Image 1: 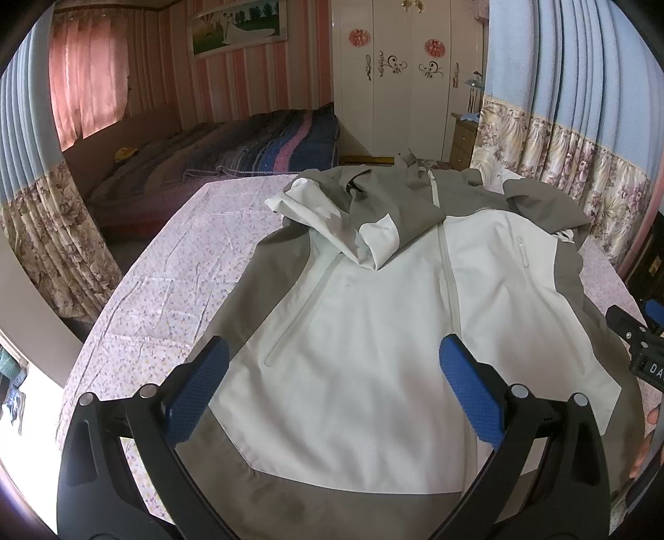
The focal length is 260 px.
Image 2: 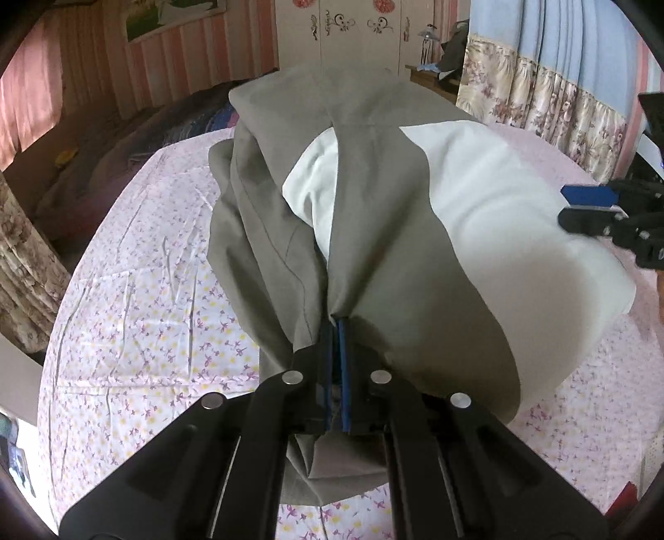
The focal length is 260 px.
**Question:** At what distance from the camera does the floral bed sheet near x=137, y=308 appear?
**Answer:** It's roughly 0.166m from the lens.

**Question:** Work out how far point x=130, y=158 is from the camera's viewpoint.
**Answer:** About 1.001m.

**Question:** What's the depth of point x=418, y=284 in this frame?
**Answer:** Roughly 0.122m.

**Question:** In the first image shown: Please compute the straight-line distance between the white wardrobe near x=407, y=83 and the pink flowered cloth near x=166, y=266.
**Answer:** Roughly 2.661m.

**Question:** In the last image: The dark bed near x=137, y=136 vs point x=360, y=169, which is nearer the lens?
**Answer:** Should be point x=360, y=169.

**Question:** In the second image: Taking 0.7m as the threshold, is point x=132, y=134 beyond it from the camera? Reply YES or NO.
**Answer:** YES.

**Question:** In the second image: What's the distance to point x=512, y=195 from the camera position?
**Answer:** Around 0.134m.

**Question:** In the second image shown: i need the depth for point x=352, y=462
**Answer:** Roughly 0.090m.

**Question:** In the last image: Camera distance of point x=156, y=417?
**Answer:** It's about 0.112m away.

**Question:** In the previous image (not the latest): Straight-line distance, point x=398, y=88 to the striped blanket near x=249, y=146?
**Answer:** Just about 1.652m.

